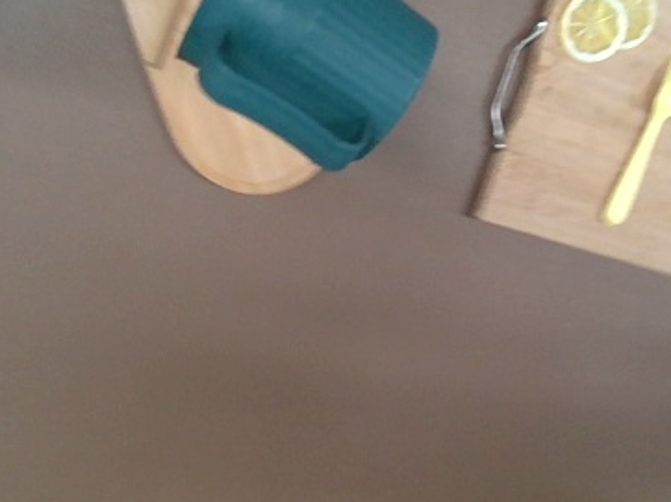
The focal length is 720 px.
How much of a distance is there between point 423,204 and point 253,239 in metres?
0.153

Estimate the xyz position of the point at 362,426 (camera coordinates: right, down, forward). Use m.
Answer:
(0.026, 0.170, 0.686)

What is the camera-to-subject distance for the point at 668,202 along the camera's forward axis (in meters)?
0.678

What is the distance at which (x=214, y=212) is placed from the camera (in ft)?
1.982

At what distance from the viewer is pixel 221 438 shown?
0.657 m

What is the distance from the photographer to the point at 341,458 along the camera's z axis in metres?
0.689

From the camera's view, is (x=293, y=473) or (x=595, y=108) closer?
(x=595, y=108)

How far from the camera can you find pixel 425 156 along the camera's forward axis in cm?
63.0

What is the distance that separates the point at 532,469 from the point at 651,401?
0.154 meters

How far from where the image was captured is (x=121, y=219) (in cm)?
59.0

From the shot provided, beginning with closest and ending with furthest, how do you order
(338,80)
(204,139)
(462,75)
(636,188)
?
(338,80)
(204,139)
(462,75)
(636,188)

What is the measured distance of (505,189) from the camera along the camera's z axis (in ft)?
2.094

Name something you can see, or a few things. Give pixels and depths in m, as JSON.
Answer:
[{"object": "cup", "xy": [304, 30], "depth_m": 0.253}]

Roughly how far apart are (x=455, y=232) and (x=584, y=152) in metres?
0.138

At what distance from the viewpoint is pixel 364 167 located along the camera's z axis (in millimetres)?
621

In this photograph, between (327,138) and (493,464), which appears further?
(493,464)

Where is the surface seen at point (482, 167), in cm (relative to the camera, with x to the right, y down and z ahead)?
(13.3, -7.5, 64.4)

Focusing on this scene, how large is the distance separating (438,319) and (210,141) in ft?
0.859
